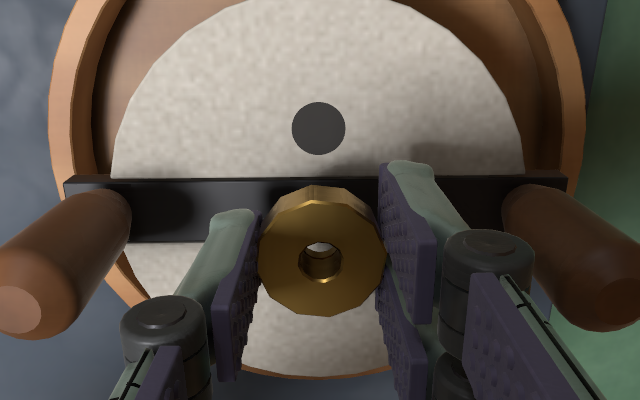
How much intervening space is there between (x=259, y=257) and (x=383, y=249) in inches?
1.23

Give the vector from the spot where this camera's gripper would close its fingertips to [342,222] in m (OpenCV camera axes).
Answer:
(0.005, -0.012, 0.001)

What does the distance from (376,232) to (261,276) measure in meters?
0.03

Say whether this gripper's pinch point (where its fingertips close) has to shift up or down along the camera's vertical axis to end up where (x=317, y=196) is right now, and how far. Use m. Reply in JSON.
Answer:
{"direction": "up", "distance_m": 0.018}

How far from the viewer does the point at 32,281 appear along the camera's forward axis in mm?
113

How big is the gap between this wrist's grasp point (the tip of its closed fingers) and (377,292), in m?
0.02

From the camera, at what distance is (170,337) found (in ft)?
0.29

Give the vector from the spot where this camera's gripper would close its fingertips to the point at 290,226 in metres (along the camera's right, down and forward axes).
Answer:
(-0.008, -0.011, 0.001)

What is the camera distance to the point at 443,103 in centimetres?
15.4

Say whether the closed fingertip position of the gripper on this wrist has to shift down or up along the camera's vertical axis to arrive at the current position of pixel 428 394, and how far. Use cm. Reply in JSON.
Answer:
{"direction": "down", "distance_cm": 2.5}

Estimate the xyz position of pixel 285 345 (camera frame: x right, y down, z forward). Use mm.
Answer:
(-12, 51, 184)

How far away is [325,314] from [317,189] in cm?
3.3

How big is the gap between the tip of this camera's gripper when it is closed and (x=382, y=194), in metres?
0.03

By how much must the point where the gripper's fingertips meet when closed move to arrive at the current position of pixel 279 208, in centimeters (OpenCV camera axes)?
(-1.0, -1.5, 0.3)

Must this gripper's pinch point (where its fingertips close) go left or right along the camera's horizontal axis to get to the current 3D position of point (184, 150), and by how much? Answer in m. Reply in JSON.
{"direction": "left", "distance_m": 0.041}

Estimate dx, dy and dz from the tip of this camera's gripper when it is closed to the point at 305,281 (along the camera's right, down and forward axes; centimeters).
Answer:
(-0.4, 0.4, 0.7)

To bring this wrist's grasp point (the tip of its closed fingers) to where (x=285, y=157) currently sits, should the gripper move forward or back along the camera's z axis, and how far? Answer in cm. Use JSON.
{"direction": "forward", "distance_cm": 3.0}

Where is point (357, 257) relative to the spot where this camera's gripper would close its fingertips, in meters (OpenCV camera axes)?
(0.009, -0.003, 0.004)

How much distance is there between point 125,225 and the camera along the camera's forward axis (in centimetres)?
15.1

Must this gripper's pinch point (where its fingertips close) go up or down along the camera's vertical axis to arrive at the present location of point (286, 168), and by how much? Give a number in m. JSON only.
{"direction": "up", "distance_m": 0.027}
